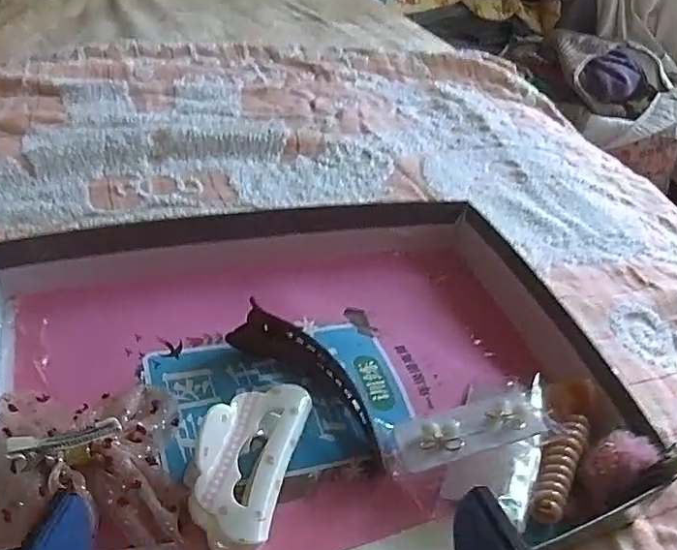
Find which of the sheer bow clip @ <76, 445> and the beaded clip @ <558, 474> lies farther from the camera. The beaded clip.
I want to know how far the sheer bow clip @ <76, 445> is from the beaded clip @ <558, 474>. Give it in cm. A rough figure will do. 21 cm.
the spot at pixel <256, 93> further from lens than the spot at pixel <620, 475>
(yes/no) Yes.
